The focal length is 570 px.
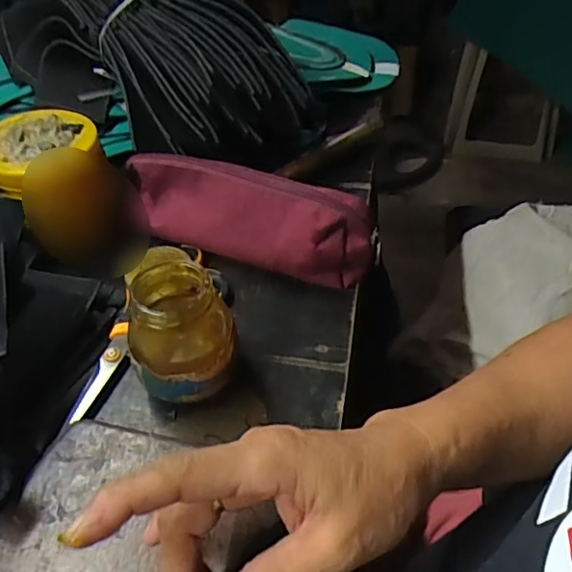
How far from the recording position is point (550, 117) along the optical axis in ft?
5.143

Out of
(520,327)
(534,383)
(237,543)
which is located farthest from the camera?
(520,327)

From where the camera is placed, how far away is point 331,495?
23.3cm

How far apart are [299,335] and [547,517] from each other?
0.777 feet

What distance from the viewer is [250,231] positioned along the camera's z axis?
1.485 feet

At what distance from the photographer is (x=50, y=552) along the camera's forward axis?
30.5 centimetres

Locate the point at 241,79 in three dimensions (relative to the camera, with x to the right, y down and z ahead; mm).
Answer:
(-41, -187, 512)

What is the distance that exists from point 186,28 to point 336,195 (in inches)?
10.02

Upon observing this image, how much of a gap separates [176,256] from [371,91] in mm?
347

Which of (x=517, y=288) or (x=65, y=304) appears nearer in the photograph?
(x=65, y=304)

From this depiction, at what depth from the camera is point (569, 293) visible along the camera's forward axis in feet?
2.171

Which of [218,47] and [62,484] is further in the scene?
[218,47]

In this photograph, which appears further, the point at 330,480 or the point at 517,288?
the point at 517,288

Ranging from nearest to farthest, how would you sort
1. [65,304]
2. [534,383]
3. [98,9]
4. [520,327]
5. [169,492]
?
[169,492] → [534,383] → [65,304] → [98,9] → [520,327]

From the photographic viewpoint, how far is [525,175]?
169.1 centimetres

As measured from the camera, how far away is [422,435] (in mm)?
274

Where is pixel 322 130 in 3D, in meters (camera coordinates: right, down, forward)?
(0.039, -0.166, 0.604)

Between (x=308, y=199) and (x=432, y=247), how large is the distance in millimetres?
1118

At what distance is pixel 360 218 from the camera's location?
1.420 feet

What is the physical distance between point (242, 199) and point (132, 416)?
0.186m

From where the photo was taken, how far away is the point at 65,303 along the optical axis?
41.8cm

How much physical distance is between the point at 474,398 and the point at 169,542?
0.563 feet

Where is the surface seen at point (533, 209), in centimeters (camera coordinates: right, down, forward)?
(34.3, -10.6, 78.2)
